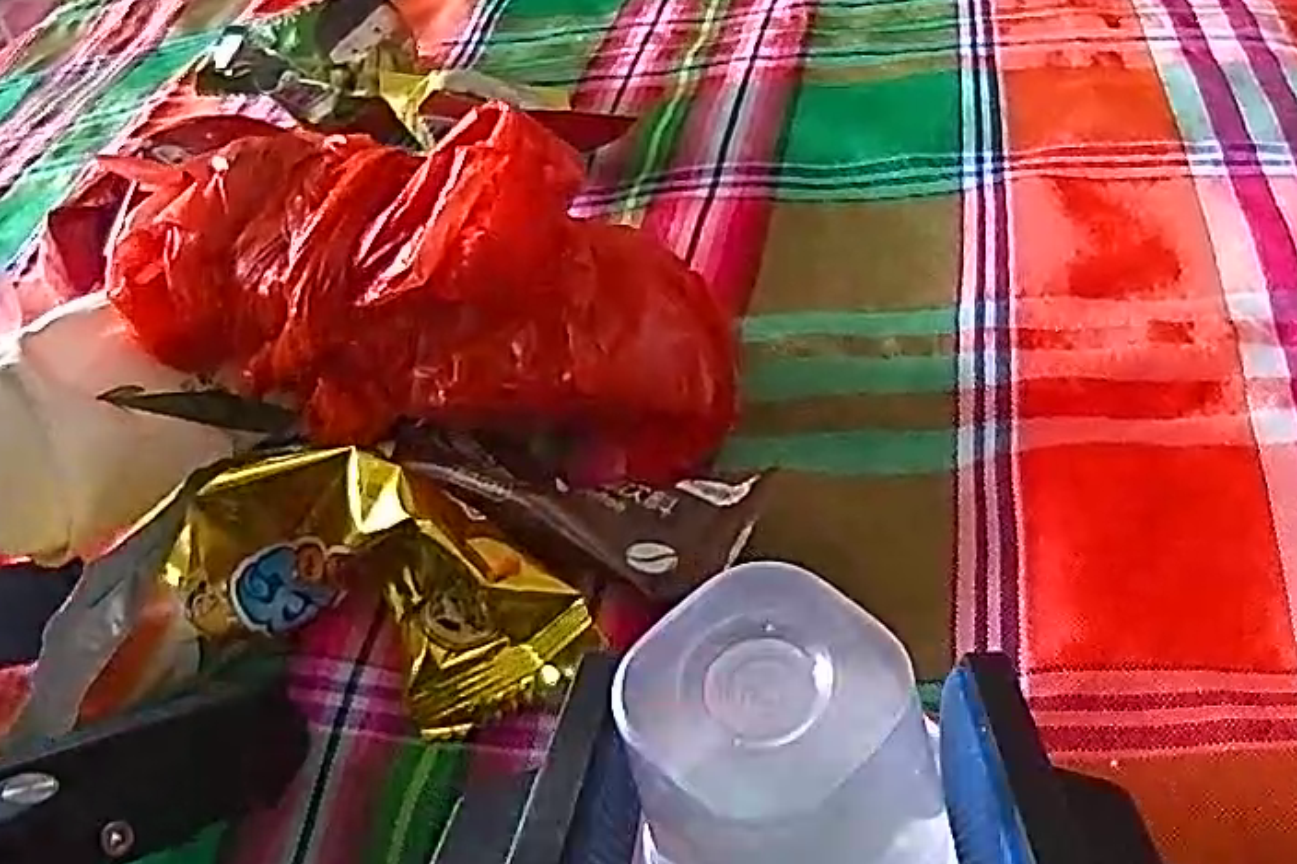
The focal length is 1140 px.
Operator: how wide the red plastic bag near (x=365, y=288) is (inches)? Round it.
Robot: 2 inches
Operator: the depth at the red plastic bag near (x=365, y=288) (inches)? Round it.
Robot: 7 inches
